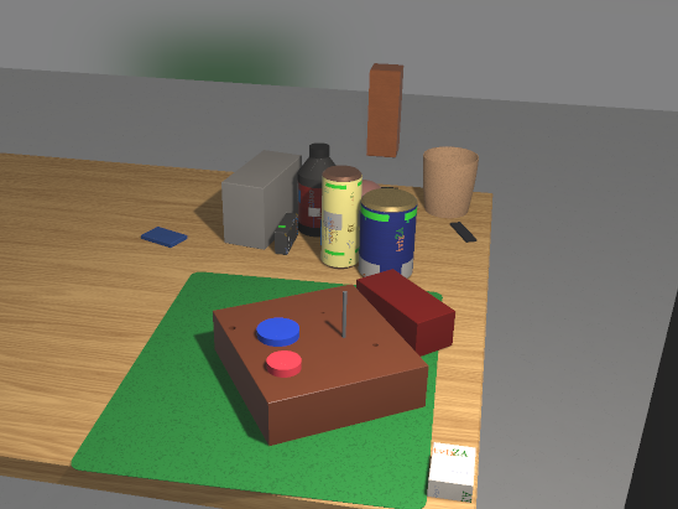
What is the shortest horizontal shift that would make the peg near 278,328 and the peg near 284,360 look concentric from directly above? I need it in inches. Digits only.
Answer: 2.5
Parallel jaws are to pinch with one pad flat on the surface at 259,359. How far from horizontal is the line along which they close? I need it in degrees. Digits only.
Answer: 89
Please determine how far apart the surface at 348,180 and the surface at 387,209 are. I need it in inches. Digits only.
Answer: 2.7
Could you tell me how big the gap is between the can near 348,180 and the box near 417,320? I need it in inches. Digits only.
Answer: 4.1
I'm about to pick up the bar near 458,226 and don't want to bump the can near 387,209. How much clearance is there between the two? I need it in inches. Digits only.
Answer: 4.8
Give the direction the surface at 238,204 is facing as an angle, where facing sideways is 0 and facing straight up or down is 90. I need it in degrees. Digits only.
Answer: 0
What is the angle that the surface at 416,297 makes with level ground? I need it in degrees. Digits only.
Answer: 0
